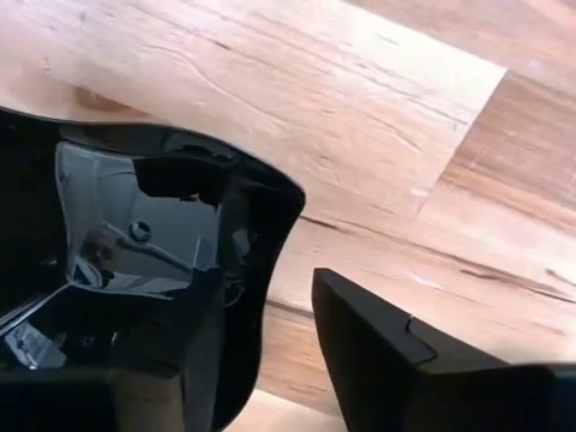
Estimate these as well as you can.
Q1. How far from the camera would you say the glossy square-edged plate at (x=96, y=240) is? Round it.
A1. 0.11 m

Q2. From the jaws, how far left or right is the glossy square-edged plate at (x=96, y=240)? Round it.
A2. 0.05 m left

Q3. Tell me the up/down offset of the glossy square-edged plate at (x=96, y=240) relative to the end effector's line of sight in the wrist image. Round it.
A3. 0.01 m up

